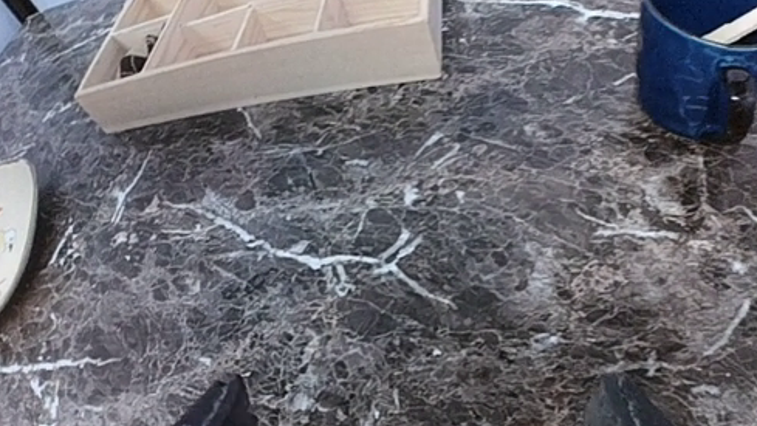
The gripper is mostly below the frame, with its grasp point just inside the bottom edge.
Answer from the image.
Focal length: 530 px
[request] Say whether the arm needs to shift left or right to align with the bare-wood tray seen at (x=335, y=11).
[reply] left
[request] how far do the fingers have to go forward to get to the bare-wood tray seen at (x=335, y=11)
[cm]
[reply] around 35.6 centimeters
